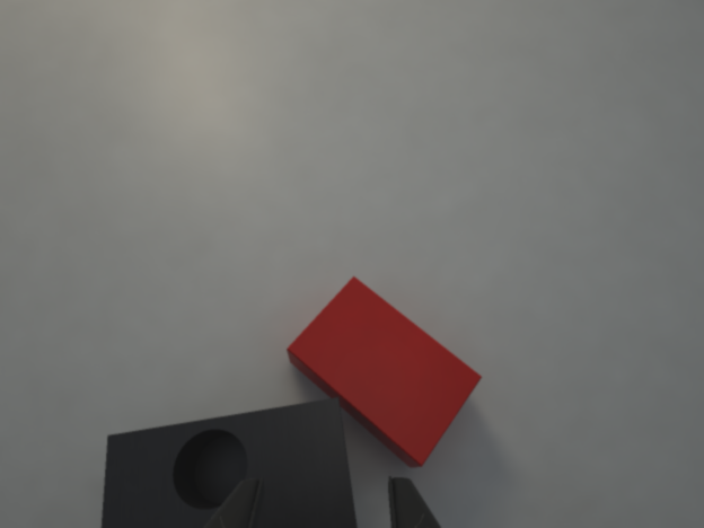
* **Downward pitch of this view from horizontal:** 65°
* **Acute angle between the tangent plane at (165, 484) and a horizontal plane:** 0°
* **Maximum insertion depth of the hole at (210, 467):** 40 mm
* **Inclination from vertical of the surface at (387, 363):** 90°
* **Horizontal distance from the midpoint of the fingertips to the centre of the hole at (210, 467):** 54 mm
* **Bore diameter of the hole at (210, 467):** 34 mm
